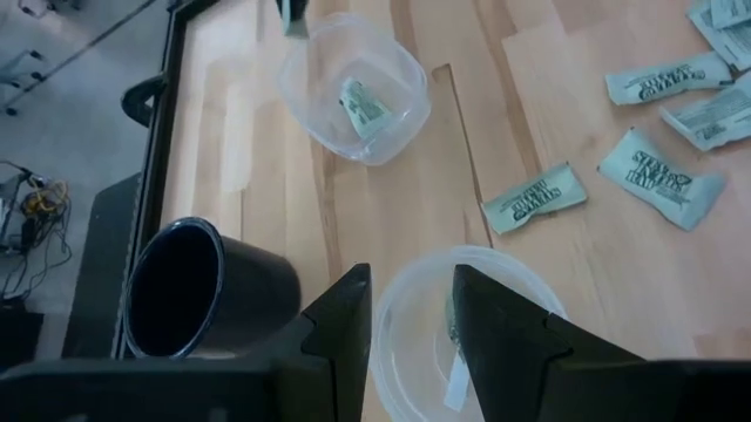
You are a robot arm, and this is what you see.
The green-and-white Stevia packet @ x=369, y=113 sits 249 millimetres from the gripper's fingertips.
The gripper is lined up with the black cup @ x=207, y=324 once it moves 116 millimetres left and 88 millimetres down.
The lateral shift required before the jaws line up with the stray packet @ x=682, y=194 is 159 millimetres right.
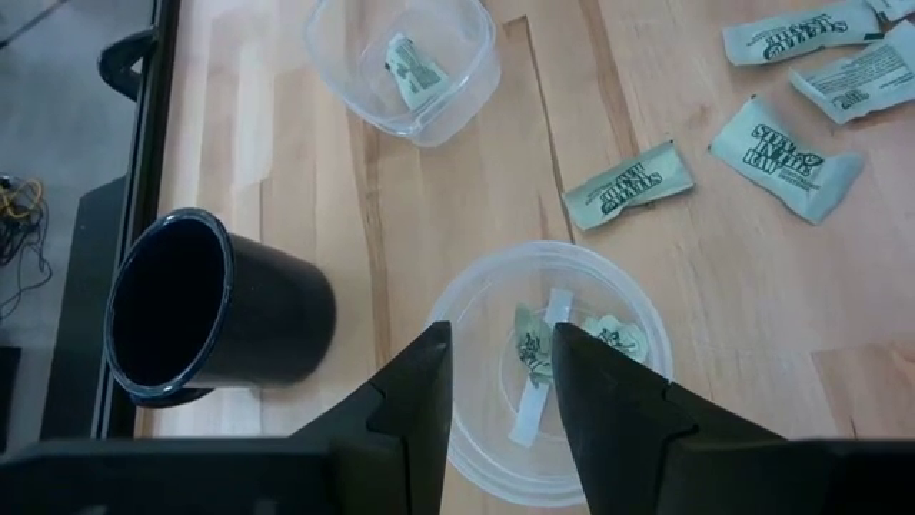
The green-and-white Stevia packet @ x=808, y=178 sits 183 millimetres from the gripper's fingertips.
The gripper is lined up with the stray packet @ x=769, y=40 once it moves 144 millimetres right and 81 millimetres up.
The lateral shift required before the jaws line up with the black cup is 127 millimetres left.
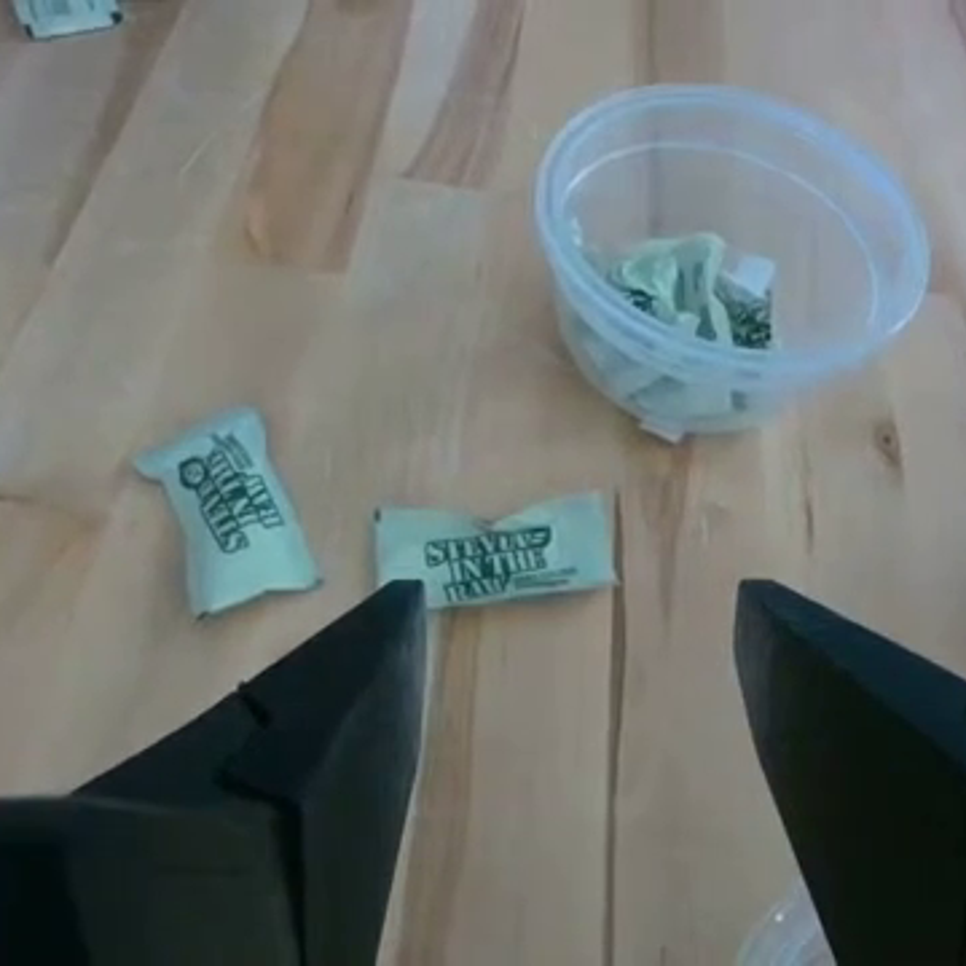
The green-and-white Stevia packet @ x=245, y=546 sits 130 millimetres from the gripper's fingertips.
